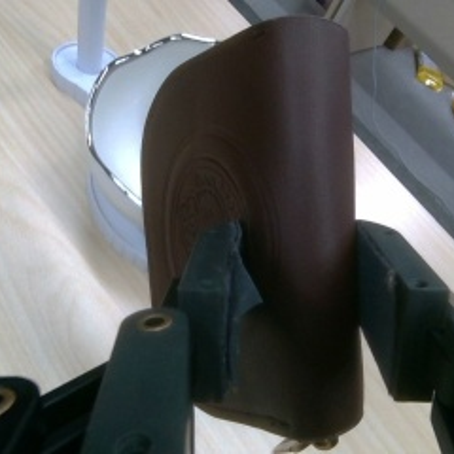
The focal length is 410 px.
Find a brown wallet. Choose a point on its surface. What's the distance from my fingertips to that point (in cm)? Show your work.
Where the fingertips would meet: at (290, 251), depth ≈ 11.2 cm
Brown wallet: at (248, 137), depth ≈ 9.2 cm
Forward = object depth − fingertip depth = 9.2 − 11.2 = -2.0 cm
Right of the fingertips ≈ -1.1 cm
Down from the fingertips ≈ -2.7 cm
Straight-line distance = √(forward² + right² + down²) = √((-2.0)² + (-1.1)² + (-2.7)²) = 3.5 cm
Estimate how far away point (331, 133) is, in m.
0.09
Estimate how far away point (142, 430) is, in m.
0.05
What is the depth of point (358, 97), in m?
1.82
